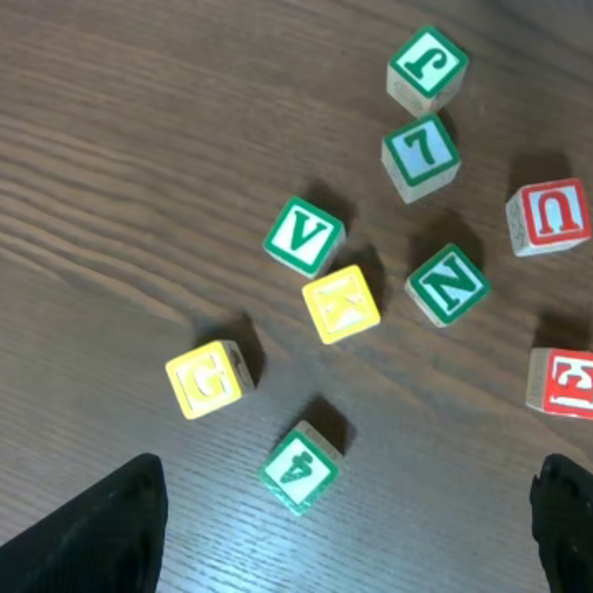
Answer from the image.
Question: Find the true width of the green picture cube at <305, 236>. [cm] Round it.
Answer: ~3 centimeters

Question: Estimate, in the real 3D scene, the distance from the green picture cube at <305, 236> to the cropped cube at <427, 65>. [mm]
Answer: ~106 millimeters

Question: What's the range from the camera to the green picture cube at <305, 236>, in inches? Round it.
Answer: ~10 inches

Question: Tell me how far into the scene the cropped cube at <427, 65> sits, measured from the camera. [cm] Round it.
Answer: ~27 centimeters

